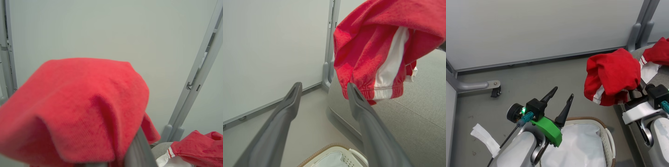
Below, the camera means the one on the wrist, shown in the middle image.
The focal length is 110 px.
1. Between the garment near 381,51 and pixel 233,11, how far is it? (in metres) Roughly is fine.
0.49 metres
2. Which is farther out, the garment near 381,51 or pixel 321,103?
Pixel 321,103 is more distant.
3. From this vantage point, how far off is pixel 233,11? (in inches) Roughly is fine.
Roughly 13 inches from the viewpoint.
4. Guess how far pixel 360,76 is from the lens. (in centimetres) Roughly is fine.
Looks like 14 centimetres.
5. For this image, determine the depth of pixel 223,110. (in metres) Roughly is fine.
0.45 metres.
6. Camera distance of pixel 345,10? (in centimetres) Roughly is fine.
I'd estimate 71 centimetres.
